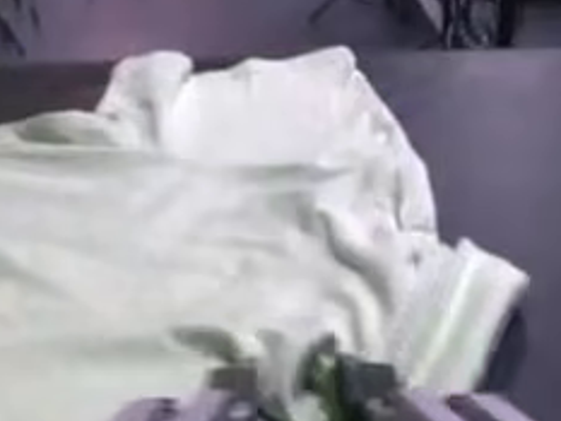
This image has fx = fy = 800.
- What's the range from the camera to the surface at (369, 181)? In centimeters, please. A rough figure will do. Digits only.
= 35
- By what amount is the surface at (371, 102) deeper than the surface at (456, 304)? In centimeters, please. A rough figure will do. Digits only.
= 18
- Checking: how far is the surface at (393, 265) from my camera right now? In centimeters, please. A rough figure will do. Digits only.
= 28
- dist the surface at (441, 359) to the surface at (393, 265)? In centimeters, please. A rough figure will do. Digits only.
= 4
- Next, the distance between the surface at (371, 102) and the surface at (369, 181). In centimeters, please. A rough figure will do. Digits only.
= 10
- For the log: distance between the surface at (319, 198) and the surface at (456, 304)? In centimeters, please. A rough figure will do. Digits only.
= 10
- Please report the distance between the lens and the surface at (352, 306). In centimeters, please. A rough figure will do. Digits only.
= 28
